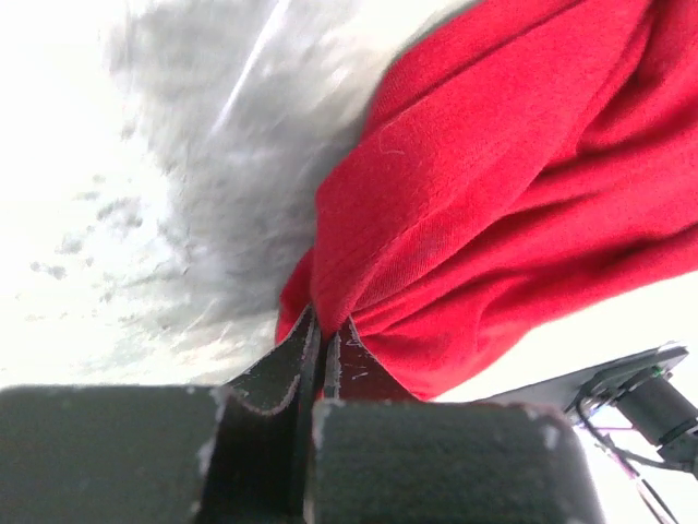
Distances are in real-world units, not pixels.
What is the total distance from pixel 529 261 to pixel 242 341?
0.403 ft

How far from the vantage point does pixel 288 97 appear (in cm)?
10.2

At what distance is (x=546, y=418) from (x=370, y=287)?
110 millimetres

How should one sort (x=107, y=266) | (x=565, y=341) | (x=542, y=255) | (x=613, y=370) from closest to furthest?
(x=107, y=266), (x=542, y=255), (x=565, y=341), (x=613, y=370)

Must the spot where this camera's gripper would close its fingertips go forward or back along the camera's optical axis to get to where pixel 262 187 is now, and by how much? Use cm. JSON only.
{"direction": "back", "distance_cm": 3.3}

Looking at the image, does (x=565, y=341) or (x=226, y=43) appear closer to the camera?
(x=226, y=43)

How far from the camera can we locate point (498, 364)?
286 mm

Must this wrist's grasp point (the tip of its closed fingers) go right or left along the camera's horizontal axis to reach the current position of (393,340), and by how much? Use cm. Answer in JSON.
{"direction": "right", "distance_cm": 2.5}

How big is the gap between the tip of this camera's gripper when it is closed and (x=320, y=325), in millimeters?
28

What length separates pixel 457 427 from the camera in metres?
0.03

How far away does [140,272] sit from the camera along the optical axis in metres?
0.12

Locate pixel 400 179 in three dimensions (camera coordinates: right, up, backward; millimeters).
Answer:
(15, 24, -118)

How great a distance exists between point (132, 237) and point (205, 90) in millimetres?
43

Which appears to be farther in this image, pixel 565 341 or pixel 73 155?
pixel 565 341

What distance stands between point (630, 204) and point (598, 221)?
0.64 inches

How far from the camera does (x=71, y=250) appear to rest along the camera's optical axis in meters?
0.10

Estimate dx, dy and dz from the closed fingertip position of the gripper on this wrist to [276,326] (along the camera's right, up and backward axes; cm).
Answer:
(-2.1, -0.6, -1.1)

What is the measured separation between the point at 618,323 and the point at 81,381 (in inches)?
14.44

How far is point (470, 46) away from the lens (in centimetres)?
11.1

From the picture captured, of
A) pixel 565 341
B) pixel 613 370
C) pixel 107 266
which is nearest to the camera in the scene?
pixel 107 266

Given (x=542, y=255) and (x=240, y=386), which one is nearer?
(x=240, y=386)

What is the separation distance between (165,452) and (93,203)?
0.09 meters

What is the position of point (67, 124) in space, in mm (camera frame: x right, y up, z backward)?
(-57, 29, -86)

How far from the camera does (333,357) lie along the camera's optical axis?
0.10 meters

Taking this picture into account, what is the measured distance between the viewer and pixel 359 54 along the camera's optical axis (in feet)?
0.34

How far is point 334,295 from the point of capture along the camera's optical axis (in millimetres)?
129

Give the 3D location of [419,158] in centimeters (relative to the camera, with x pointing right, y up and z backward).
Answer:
(2.0, 2.9, -11.7)
